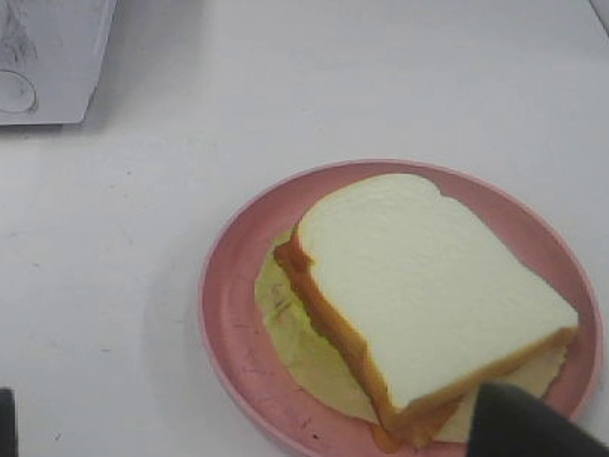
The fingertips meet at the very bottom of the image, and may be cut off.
What's the camera's distance to the sandwich at [422, 295]? Answer in a sentence.
Its depth is about 37.7 centimeters.
Along the viewing direction, how far away is the round pink plate at [240, 342]? Answer in a sentence.
Its depth is about 41.3 centimeters.
What lateral correction lines the TCP up with the sandwich at [422, 295]? Answer in a sentence.
That's 9.6 centimeters to the right.
